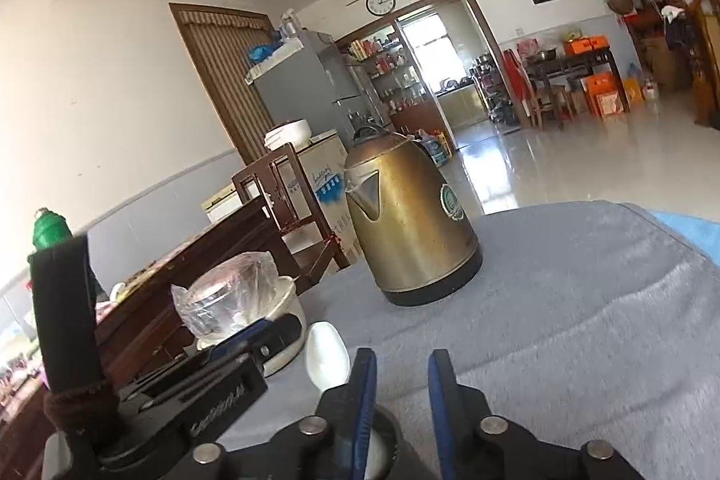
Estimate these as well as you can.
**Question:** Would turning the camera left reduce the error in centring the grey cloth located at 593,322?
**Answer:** no

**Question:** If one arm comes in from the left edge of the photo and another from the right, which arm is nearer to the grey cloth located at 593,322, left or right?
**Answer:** right

